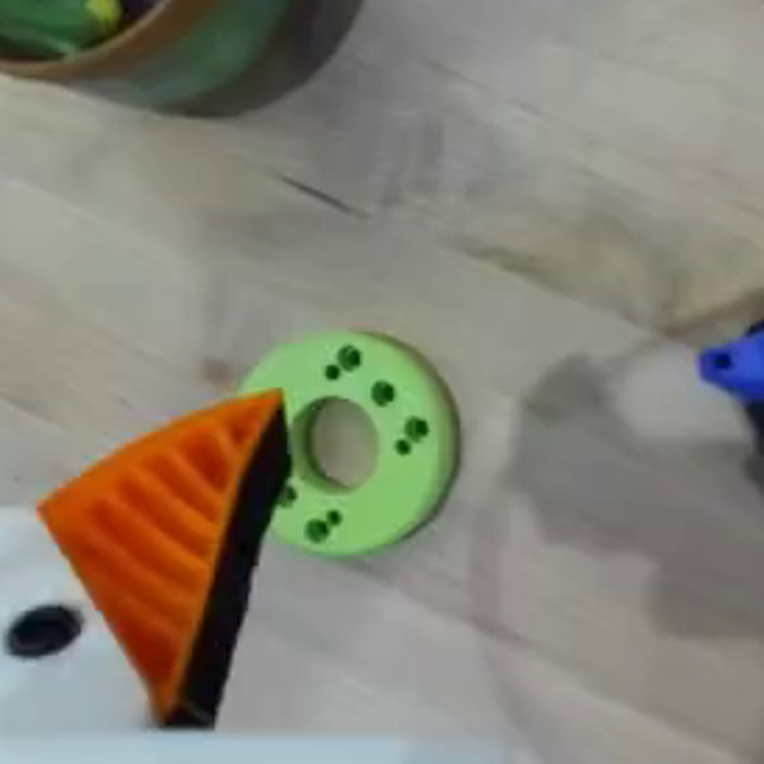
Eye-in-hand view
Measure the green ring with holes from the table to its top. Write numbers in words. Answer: Two centimetres.
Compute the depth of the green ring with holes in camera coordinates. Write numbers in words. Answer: Thirty-nine centimetres.
